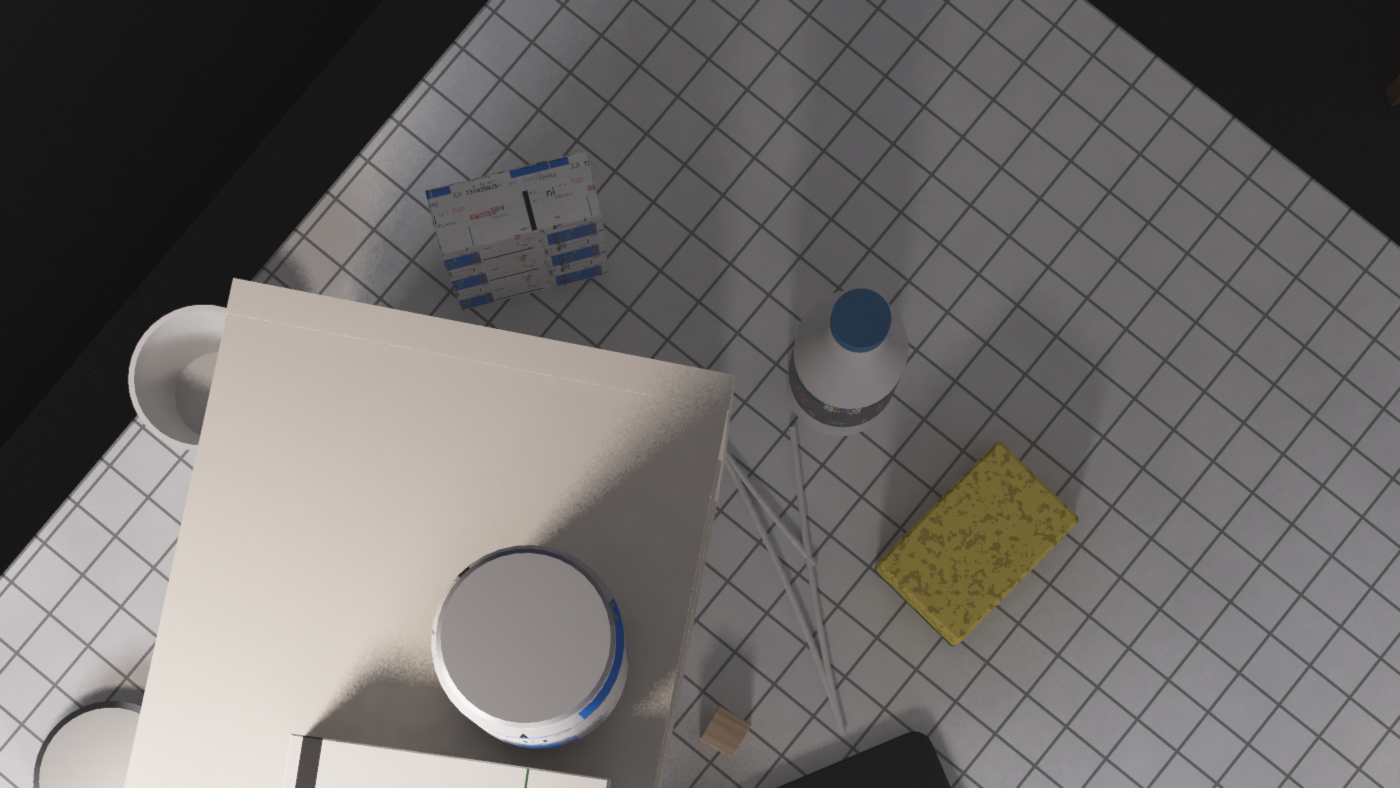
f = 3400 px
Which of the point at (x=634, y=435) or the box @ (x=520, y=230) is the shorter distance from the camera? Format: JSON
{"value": "point at (x=634, y=435)"}
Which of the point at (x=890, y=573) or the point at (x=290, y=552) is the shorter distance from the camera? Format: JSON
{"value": "point at (x=290, y=552)"}
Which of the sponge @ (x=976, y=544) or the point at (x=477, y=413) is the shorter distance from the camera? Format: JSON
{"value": "point at (x=477, y=413)"}
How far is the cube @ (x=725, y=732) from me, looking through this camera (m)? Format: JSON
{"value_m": 1.87}
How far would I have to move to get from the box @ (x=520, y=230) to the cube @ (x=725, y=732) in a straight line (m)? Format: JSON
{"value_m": 0.31}
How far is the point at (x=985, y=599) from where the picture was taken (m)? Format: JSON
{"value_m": 1.87}
